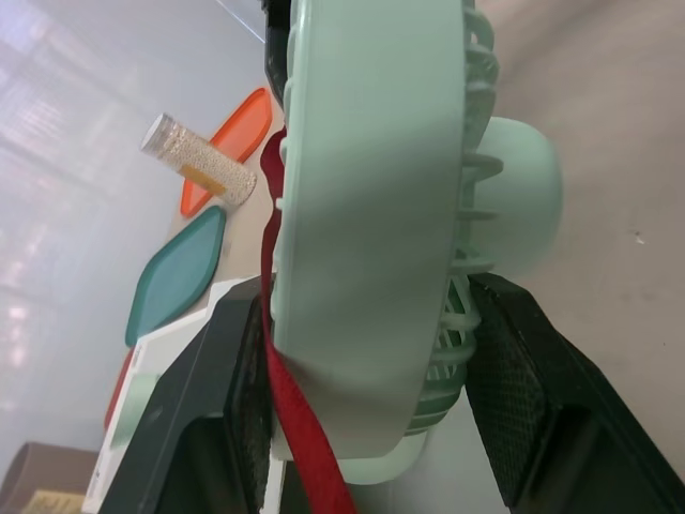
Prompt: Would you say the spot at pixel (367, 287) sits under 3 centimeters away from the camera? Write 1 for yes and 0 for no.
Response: 0

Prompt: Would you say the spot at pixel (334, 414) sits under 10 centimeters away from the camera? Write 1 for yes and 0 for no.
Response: 1

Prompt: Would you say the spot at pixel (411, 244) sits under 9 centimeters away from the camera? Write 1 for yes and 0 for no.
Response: 1

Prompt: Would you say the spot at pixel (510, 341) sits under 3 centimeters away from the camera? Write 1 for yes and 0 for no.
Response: 0

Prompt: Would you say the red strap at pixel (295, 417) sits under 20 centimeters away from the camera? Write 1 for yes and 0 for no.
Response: 1

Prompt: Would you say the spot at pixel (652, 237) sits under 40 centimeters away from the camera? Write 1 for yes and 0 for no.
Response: 1

